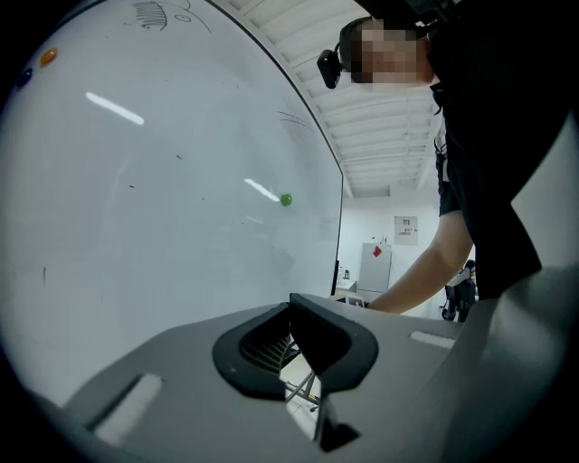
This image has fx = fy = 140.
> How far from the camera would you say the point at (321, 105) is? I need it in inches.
52.0 inches
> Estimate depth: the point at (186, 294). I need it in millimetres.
156 millimetres
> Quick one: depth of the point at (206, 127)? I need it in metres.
0.165 metres
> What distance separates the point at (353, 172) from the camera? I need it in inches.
100.2 inches
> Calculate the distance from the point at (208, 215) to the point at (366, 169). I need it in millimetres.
2975 millimetres
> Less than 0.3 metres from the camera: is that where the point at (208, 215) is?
yes
